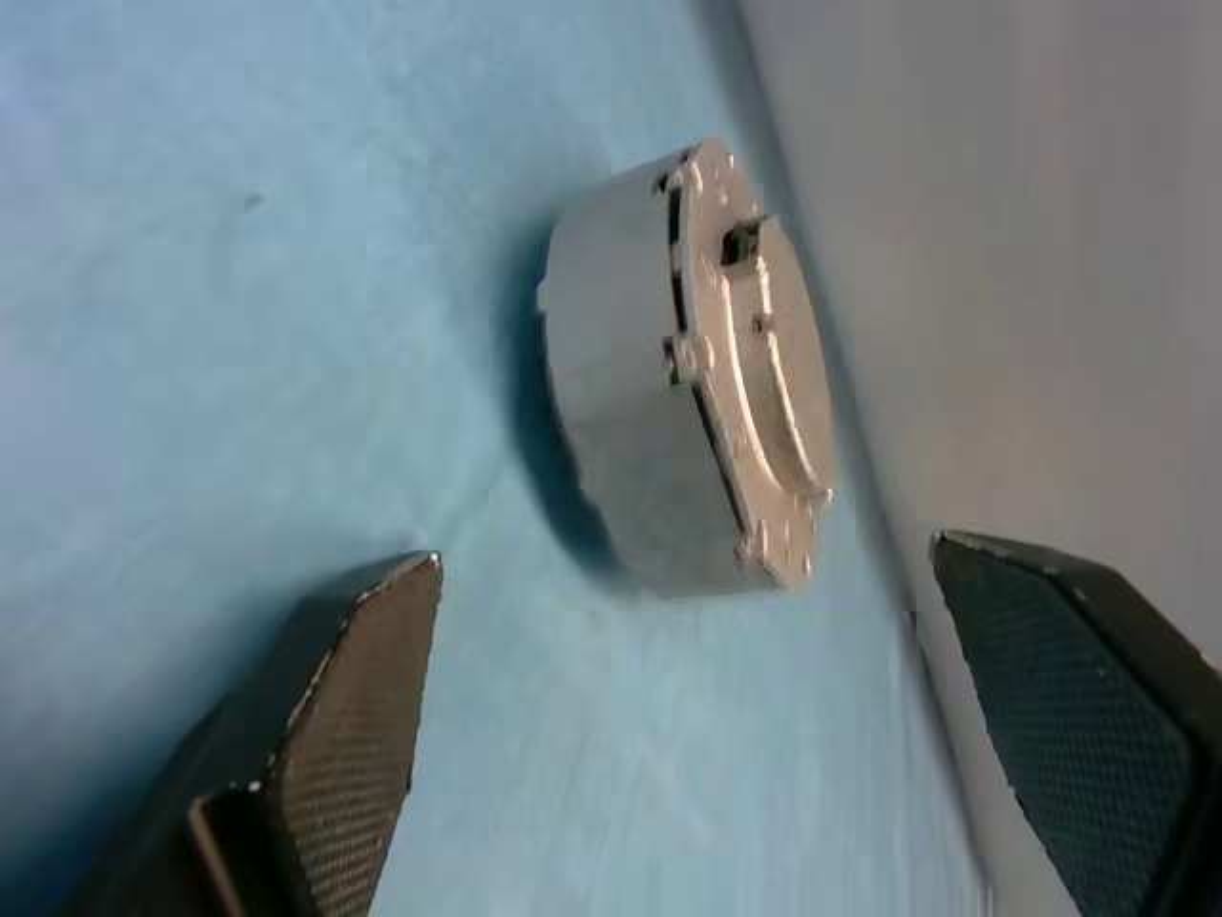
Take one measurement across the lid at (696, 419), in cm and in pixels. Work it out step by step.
True size ≈ 8.0 cm
Opposite edges: (640, 164), (735, 593)
Size in the image = sqrt((735 - 640)^2 + (593 - 164)^2) = 439 px
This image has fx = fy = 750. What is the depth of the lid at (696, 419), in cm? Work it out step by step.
Depth = focal length * true size / size in the image = 750 * 8.0 / 439 = 13.7 cm
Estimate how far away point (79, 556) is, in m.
0.069
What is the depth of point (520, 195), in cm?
14.4
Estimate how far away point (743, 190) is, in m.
0.150
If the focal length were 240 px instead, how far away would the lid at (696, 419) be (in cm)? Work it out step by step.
Depth = focal length * true size / size in the image = 240 * 8.0 / 439 = 4.4 cm
